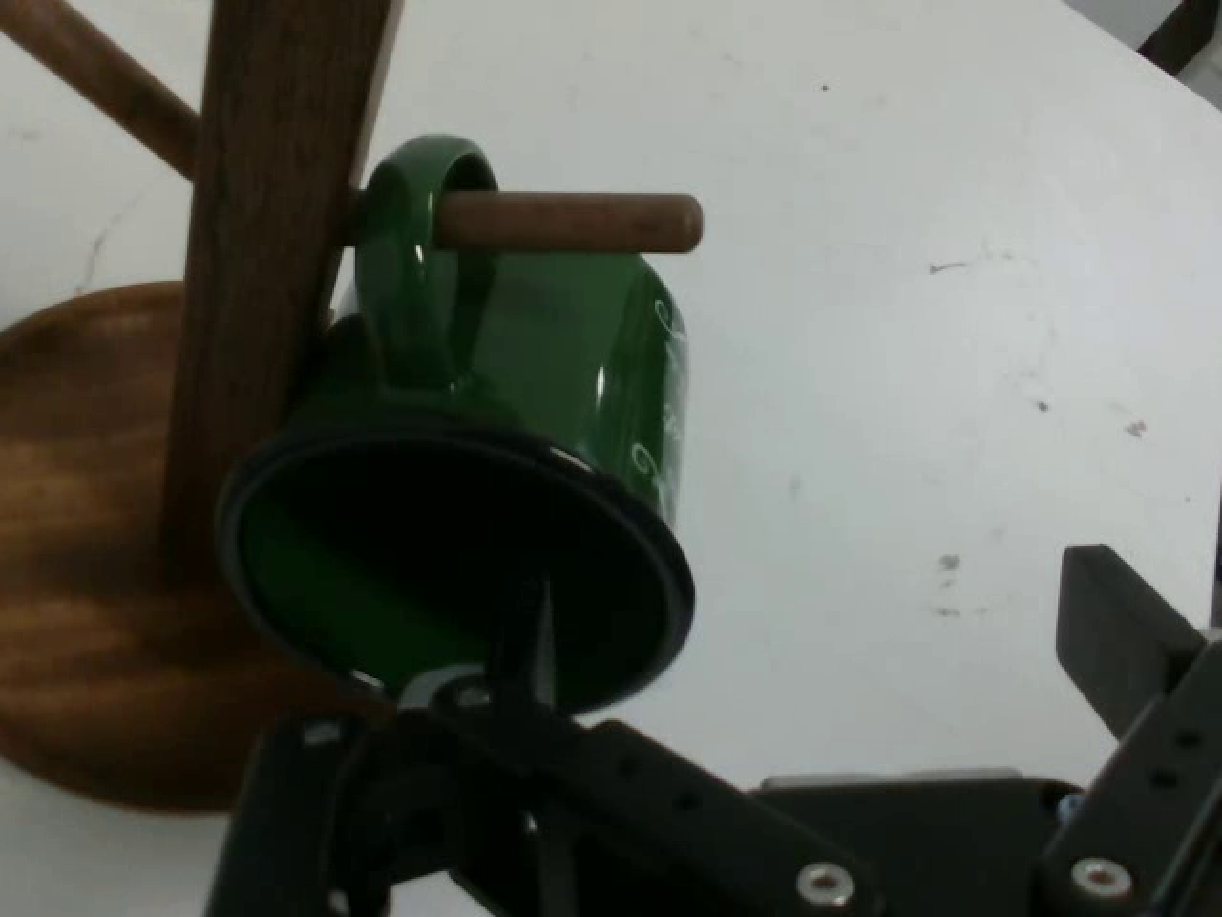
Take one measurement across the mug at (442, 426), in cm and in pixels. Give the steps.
Physical span ~ 7.3 cm
Edges: (312, 365), (670, 532)
Apparent span = sqrt((670 - 312)**2 + (532 - 365)**2) = 395 px
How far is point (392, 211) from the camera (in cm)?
19.1
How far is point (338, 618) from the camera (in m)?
0.24
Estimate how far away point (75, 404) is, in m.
0.29
